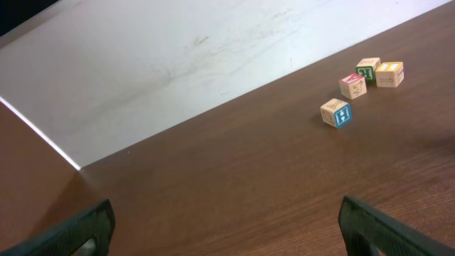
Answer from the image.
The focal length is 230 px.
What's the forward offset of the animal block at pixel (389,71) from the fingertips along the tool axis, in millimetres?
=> 299 millimetres
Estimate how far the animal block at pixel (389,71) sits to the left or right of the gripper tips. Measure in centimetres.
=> 26 centimetres to the right
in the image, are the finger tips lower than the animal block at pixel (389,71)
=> yes
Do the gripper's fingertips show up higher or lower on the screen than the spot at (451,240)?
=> higher
